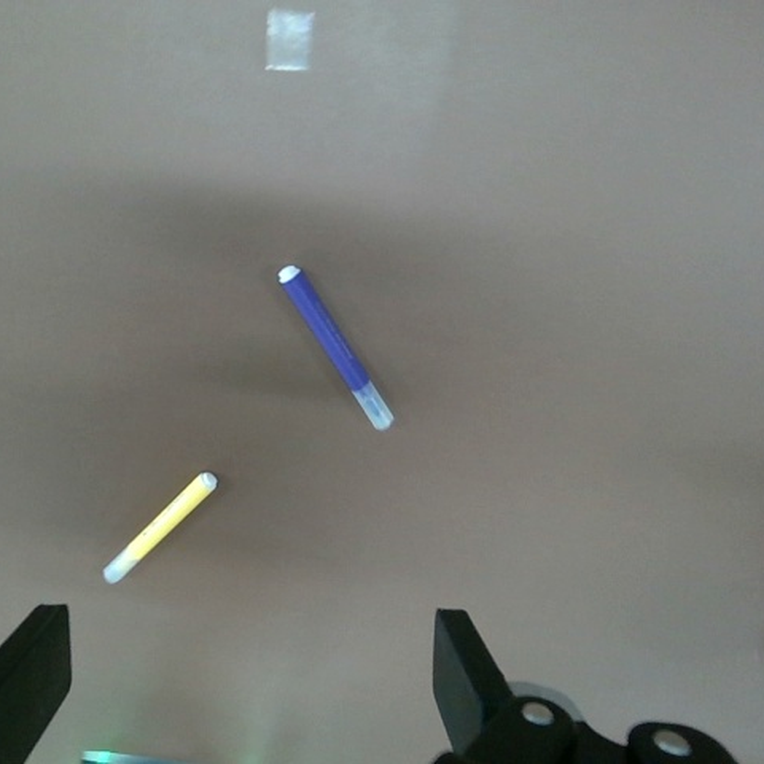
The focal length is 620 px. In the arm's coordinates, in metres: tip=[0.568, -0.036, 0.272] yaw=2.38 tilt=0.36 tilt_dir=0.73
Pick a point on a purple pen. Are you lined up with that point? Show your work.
Purple pen: pixel (293, 279)
Where the gripper would land: (287, 303)
Gap right in the image: about 0.005 m
Gap up in the image: about 0.018 m
Image right, in the arm's axes = (cos(yaw), sin(yaw)) = (cos(2.38), sin(2.38)) = (-0.724, 0.690)
Image up, in the arm's axes = (-sin(yaw), cos(yaw)) = (-0.690, -0.724)
Move = gap right * image right + gap up * image up = 0.005 * (-0.724, 0.690) + 0.018 * (-0.690, -0.724) = (-0.016, -0.010) m
Target = tip + move = (0.568, -0.036) + (-0.016, -0.010) = (0.552, -0.046) m
Length of the move = sqrt((-0.016)^2 + (-0.010)^2) = 0.019 m
Lined up (within 0.02 m)? 0.019 < 0.02, so yes
